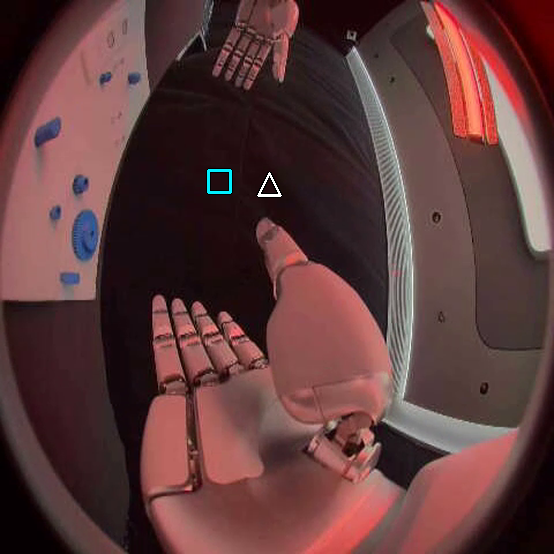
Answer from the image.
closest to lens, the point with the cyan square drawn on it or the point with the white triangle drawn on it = the point with the cyan square drawn on it
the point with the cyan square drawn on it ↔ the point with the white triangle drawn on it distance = 23.0 centimeters
